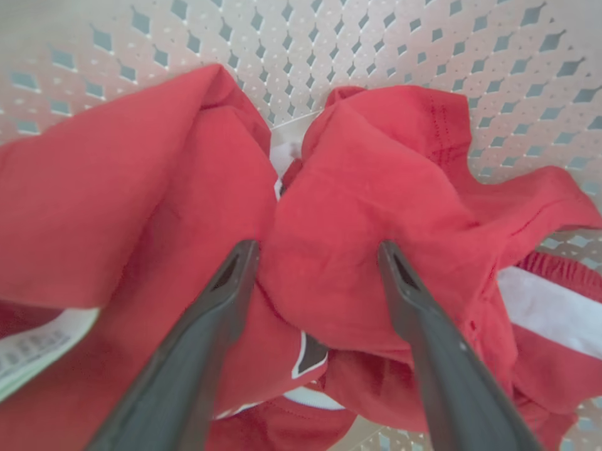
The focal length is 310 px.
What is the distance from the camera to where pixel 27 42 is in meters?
0.096

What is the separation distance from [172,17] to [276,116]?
82mm

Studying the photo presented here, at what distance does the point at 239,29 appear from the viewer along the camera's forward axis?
139 mm

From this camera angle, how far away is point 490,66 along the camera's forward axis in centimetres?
13.6

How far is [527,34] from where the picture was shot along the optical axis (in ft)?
0.383

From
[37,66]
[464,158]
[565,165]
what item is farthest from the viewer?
[464,158]

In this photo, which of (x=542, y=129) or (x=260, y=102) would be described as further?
(x=260, y=102)

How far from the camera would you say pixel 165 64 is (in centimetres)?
13.3

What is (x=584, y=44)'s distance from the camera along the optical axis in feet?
0.339

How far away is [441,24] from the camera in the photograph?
5.46 inches

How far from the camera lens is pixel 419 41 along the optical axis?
0.495 feet

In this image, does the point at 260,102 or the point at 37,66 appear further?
the point at 260,102

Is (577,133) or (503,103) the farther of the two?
(503,103)

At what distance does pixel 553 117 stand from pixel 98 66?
18.6 cm

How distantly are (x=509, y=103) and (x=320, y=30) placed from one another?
0.098 meters

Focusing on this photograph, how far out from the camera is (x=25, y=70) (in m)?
0.102

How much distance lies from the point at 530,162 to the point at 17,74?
21.0 centimetres

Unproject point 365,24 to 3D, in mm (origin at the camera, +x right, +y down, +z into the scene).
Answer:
(33, -100, 151)

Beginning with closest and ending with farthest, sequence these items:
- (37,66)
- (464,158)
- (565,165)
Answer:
(37,66), (565,165), (464,158)

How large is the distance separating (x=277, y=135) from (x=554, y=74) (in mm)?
142

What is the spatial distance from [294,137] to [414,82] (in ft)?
0.250

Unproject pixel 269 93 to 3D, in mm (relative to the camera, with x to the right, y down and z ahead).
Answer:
(-17, -75, 177)

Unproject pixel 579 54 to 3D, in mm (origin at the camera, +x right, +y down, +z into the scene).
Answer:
(105, -65, 107)
